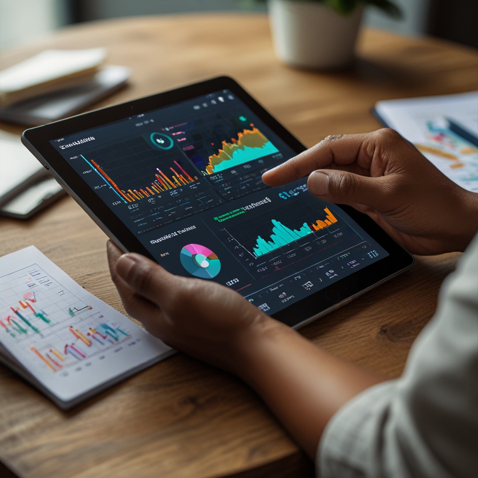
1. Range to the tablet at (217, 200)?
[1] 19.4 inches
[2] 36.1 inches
1
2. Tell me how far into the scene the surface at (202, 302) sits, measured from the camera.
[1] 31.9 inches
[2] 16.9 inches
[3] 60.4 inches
2
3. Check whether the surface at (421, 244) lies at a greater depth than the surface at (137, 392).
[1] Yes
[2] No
1
